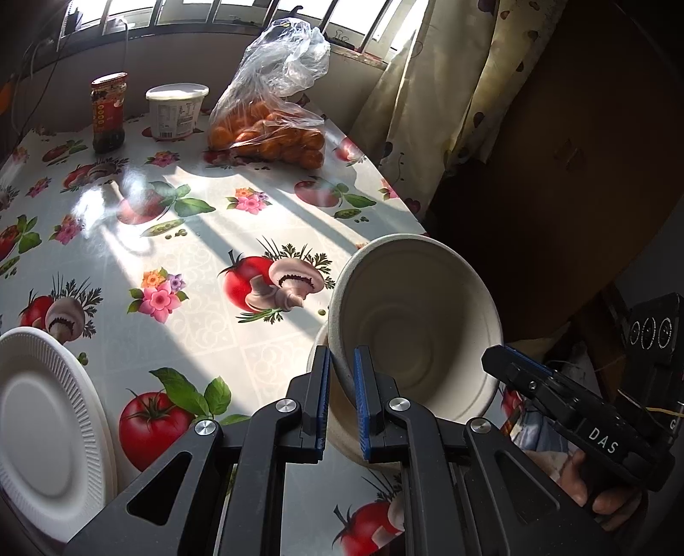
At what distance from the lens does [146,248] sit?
0.700ft

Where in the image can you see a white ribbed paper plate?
[47,432]

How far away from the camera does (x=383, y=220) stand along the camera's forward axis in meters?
0.391

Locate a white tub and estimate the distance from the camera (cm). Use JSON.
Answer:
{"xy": [176, 109], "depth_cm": 29.2}

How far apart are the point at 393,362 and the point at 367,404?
108mm

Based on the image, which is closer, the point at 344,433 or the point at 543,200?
the point at 344,433

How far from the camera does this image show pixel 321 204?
14.08 inches

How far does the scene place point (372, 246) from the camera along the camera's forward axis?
0.155 m

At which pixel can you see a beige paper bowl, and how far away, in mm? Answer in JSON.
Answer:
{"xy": [411, 325], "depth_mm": 194}

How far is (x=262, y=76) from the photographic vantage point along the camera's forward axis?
0.293 m

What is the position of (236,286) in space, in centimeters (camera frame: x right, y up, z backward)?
(-9.7, 0.1, -23.3)

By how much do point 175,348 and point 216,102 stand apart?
59.4cm

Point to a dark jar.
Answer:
(108,113)

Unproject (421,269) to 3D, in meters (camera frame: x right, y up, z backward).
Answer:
(0.058, 0.013, -0.183)

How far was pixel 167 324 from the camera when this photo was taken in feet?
0.604

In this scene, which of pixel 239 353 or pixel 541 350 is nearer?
pixel 239 353

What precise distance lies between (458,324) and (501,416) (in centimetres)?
18.3

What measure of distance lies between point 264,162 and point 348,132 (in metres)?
0.462

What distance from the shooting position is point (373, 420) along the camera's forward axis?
7.4 cm

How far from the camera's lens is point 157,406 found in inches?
5.71

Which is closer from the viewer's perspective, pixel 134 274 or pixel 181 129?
pixel 134 274
